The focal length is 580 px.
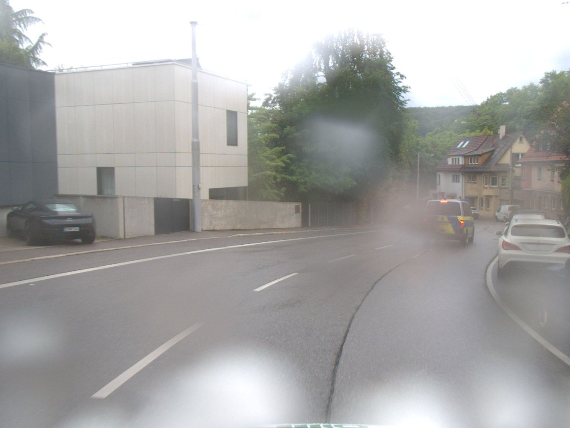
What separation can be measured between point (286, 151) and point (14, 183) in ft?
68.5

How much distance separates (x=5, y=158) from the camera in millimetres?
19909

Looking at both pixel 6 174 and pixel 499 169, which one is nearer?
pixel 6 174

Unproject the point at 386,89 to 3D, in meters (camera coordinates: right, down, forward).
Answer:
(6.96, -8.12, 39.28)

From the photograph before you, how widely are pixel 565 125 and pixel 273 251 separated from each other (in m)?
11.6

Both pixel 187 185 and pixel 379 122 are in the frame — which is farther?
pixel 379 122

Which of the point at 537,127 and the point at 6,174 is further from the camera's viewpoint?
the point at 537,127

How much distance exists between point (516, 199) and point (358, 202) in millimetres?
32333

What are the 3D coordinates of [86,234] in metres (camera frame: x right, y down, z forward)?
(-5.97, 0.60, 17.39)

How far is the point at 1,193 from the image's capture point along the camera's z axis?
777 inches

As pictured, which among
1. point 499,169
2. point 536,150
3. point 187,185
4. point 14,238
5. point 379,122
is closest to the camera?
point 14,238

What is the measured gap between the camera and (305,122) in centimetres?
3771

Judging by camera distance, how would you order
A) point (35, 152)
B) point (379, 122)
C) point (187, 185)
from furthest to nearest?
1. point (379, 122)
2. point (187, 185)
3. point (35, 152)

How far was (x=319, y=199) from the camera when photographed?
38.5 meters

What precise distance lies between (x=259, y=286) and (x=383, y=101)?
3051cm

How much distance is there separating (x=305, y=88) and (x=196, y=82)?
1397 cm

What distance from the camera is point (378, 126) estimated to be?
39.9 metres

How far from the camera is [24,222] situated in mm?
20099

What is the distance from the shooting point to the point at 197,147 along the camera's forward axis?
24.3m

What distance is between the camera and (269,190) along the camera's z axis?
3469 cm

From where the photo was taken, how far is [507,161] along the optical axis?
74.3 meters

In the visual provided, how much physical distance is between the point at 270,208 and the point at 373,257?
46.1 ft

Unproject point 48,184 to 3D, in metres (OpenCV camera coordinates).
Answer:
(-8.84, -1.03, 21.64)
